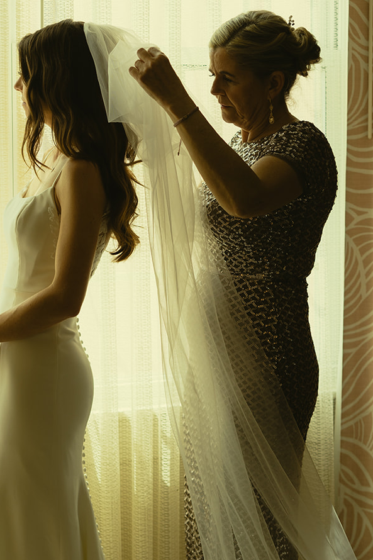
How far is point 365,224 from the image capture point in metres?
2.76

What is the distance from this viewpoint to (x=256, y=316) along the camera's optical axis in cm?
190

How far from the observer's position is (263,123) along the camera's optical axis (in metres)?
1.97

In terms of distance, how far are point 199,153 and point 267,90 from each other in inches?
11.5

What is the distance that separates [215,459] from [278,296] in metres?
0.38

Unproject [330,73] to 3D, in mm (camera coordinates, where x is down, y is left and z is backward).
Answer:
(-615, -429, -2656)

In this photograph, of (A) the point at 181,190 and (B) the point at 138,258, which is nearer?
(A) the point at 181,190

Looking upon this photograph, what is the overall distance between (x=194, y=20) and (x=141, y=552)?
1500 millimetres

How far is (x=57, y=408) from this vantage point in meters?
1.89

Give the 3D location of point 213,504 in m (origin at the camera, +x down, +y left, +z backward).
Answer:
(0.45, -0.05, -1.72)

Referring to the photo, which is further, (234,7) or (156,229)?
(234,7)

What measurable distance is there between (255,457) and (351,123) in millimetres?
1328

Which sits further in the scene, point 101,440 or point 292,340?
point 101,440

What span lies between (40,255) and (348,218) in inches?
46.0

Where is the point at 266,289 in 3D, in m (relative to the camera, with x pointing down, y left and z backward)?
(0.02, -0.17, -1.88)

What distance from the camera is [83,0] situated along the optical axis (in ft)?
7.78

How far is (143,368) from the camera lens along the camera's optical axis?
242 centimetres

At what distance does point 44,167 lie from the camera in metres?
2.02

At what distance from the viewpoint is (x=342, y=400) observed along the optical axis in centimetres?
275

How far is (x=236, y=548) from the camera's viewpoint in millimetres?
1718

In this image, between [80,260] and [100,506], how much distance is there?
2.93 feet
